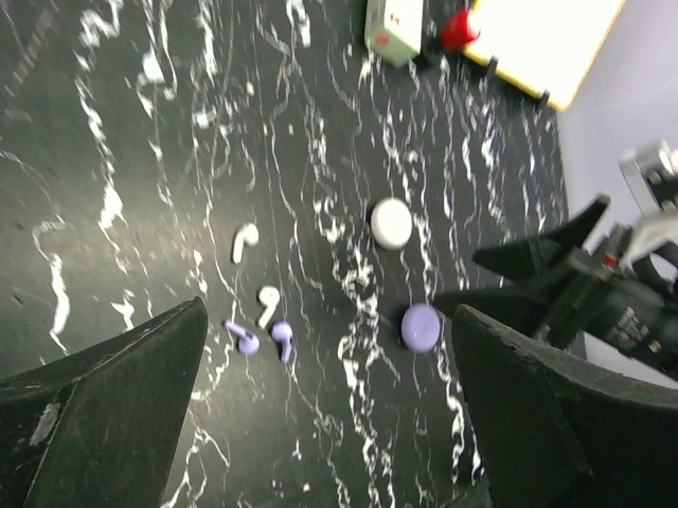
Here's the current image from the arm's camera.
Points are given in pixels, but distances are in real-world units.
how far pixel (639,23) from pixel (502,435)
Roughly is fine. 82 cm
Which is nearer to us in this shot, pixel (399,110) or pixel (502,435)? pixel (502,435)
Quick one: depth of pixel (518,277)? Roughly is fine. 39 cm
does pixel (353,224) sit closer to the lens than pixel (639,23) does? yes
